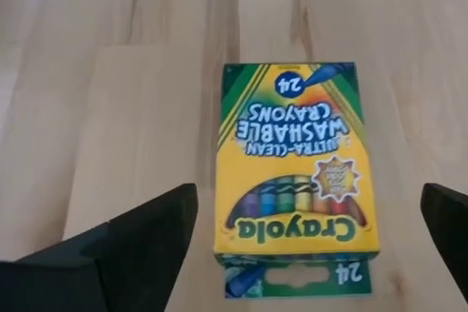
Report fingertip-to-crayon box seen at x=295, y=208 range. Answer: roughly 0.028 meters
